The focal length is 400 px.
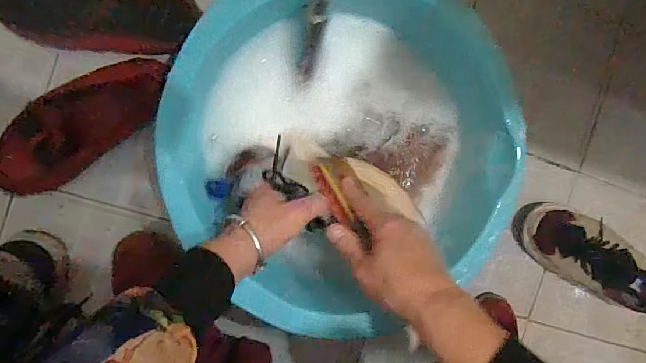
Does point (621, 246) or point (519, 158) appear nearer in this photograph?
point (519, 158)

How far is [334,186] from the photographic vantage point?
0.428 metres

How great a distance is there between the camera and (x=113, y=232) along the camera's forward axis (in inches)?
22.53

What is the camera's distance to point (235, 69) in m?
0.434

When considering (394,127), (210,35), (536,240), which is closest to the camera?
(210,35)

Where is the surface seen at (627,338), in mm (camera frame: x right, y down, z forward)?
(530, 274, 652)

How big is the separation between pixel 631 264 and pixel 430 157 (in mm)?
353

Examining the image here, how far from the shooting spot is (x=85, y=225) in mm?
568

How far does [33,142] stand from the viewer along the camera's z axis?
0.545 metres

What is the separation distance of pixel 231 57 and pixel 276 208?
6.45 inches

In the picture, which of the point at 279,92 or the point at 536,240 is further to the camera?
the point at 536,240

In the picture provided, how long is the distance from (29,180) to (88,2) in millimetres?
234

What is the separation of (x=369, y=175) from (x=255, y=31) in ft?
0.663

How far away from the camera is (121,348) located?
10.91 inches

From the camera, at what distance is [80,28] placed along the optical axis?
0.526m

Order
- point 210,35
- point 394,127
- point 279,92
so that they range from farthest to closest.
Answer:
point 394,127 → point 279,92 → point 210,35

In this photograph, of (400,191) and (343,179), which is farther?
(400,191)

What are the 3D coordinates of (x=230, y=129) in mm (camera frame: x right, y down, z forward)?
(-99, -57, 451)

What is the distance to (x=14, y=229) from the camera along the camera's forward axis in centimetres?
55.8

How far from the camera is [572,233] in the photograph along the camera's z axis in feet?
1.856

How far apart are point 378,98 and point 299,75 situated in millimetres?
108

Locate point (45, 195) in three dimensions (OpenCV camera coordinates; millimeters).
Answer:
(-352, 17, 554)

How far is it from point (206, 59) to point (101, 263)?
32.2 cm
